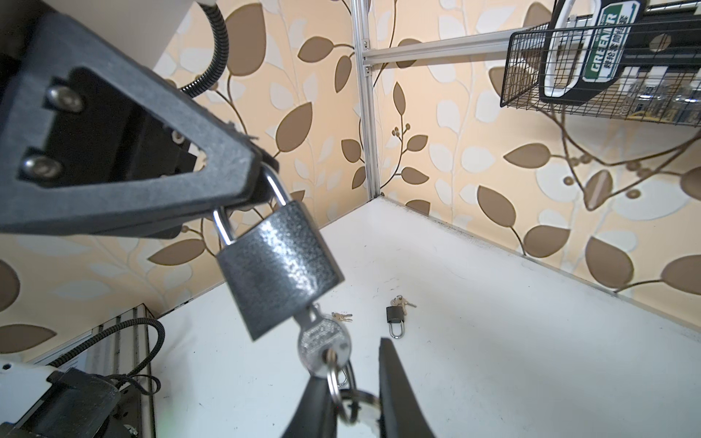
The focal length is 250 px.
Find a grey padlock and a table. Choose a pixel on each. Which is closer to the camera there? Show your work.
Grey padlock: pixel (279, 269), depth ≈ 7.0 cm
Table: pixel (492, 341), depth ≈ 41.8 cm
Compare the depths: 7.0 < 41.8
Closer to the camera: grey padlock
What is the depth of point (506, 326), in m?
0.438
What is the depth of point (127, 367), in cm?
44.7
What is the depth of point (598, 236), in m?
0.477
